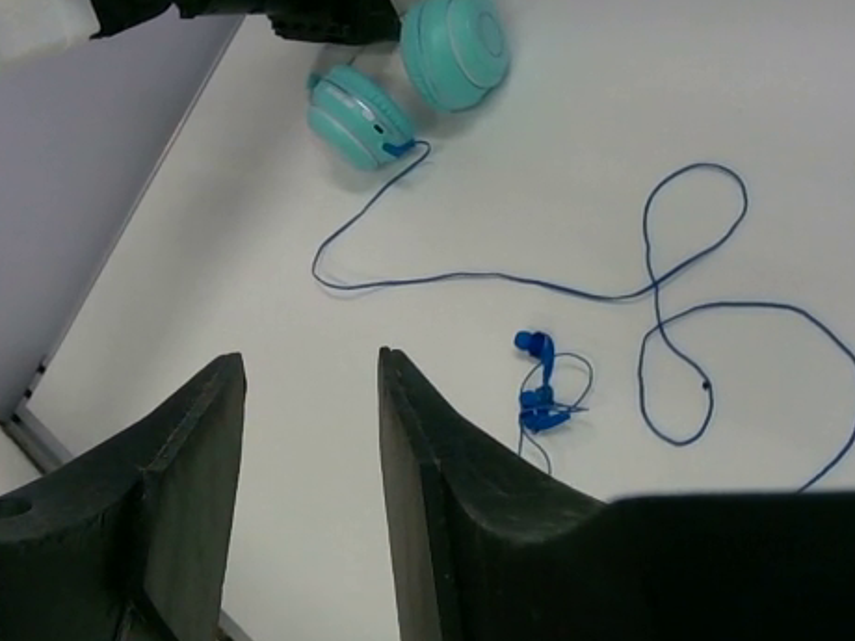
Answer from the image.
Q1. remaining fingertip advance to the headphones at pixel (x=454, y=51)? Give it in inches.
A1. 13.8 inches in the pointing direction.

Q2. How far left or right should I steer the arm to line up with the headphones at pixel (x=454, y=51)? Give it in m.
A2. Something like 0.087 meters to the right.

